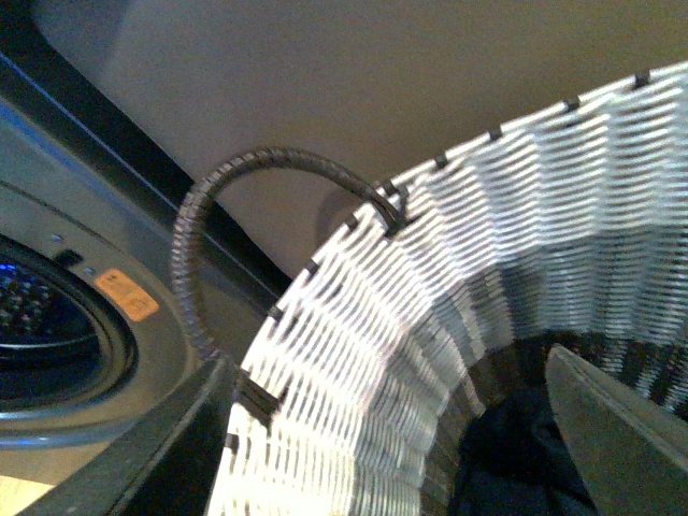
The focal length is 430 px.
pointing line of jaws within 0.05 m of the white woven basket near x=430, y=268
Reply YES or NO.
NO

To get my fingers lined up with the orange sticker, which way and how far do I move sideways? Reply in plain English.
Measured sideways from the fingers, the position of the orange sticker is 0.199 m left.

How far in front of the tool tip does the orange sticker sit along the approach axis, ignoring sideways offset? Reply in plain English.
The fingertips would draw even with the orange sticker after a forward move of 0.233 m.

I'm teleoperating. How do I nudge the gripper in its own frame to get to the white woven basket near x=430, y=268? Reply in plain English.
Measured from the fingertips in the gripper's frame, the white woven basket near x=430, y=268 lies 0.054 m right, 0.088 m down and 0.191 m forward.

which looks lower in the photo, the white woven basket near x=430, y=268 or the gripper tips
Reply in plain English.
The gripper tips are lower in the photo.

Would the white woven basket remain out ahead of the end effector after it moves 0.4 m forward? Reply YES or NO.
NO

